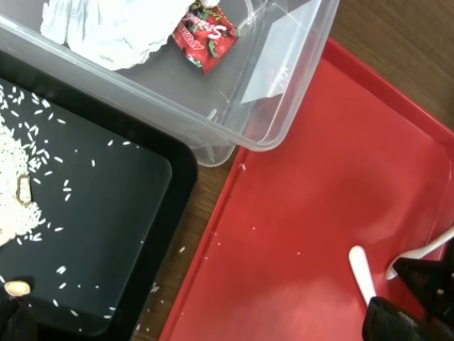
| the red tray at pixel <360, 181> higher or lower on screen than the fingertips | Higher. |
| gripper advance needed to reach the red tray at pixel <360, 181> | 0.279 m. |
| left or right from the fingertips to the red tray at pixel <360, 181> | Right. |
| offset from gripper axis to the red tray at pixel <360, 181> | 0.179 m to the right, then 0.085 m down. |
